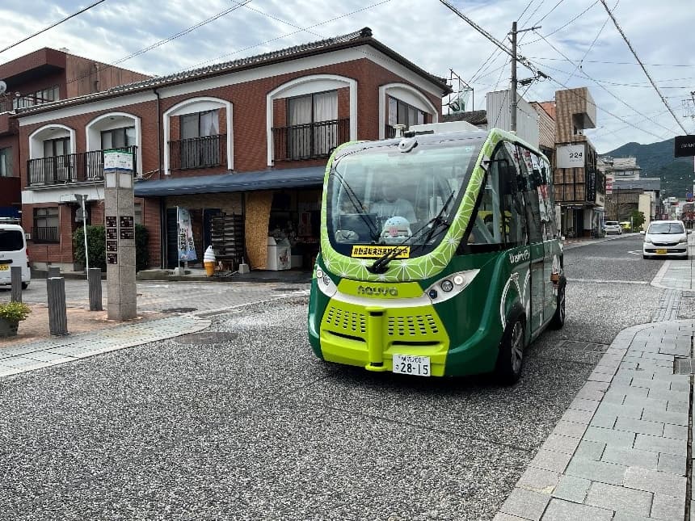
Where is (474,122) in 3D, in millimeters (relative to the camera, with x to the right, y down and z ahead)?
(7464, -8104, 30219)

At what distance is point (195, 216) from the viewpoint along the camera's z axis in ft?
65.1

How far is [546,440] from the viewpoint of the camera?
383 cm

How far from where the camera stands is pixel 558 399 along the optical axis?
4.78 metres

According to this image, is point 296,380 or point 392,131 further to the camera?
point 392,131

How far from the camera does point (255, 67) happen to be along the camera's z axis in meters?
17.9

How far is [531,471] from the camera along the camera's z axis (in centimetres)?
336

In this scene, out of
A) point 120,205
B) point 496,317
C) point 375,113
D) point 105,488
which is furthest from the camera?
point 375,113

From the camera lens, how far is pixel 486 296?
4.80 m

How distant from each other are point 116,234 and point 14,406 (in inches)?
186

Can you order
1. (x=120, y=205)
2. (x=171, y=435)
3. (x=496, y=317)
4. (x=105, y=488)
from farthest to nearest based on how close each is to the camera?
(x=120, y=205) → (x=496, y=317) → (x=171, y=435) → (x=105, y=488)

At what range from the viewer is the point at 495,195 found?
5.11 meters

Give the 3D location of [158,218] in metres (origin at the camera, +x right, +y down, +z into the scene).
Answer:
(-7.56, -1.68, 20.64)

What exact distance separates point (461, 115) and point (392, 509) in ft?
104

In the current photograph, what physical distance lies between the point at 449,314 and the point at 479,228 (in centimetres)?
89

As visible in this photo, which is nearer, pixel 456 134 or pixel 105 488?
pixel 105 488

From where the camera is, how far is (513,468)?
11.2 feet

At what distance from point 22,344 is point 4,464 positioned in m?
4.45

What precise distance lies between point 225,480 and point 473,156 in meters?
3.59

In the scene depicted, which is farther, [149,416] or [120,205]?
[120,205]

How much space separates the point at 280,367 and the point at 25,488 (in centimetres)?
300

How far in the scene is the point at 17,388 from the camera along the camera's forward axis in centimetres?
539

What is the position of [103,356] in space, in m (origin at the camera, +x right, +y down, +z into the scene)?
(-3.17, 1.25, 6.70)
